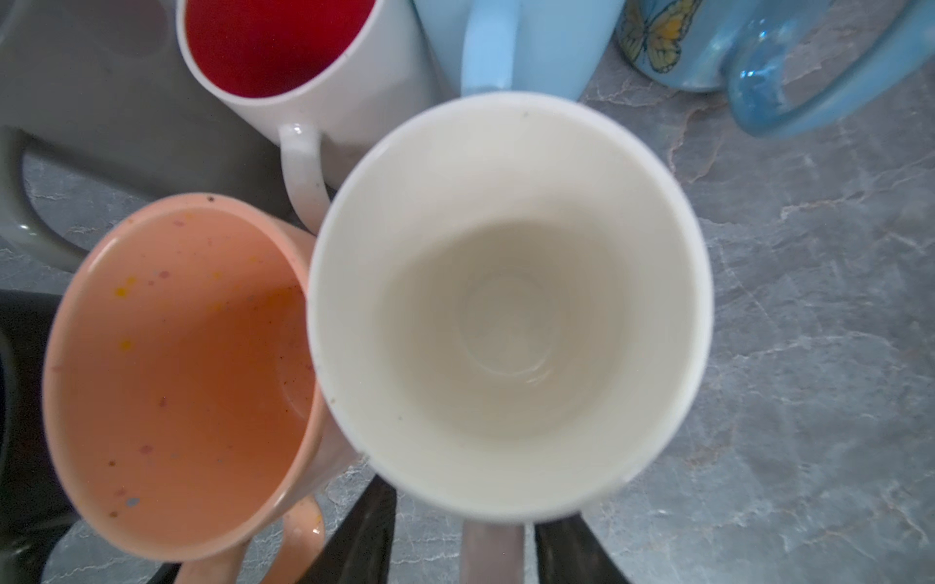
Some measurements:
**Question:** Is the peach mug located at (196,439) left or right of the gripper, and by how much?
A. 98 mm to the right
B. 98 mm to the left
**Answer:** B. 98 mm to the left

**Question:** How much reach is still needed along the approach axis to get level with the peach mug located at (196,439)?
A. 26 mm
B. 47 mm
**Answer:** A. 26 mm

